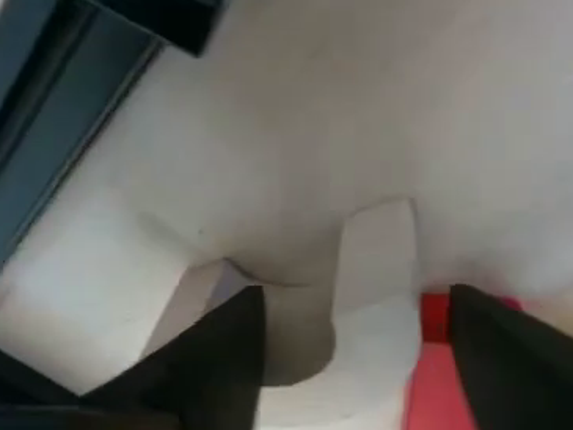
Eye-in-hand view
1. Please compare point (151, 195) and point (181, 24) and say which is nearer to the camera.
point (181, 24)
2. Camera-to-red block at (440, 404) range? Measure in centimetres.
~12.1 cm
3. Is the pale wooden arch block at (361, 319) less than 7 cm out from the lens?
no
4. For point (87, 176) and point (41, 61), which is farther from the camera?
point (87, 176)
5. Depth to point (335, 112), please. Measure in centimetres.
~9.9 cm
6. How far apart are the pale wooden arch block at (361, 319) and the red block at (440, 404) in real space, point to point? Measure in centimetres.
~5.1 cm
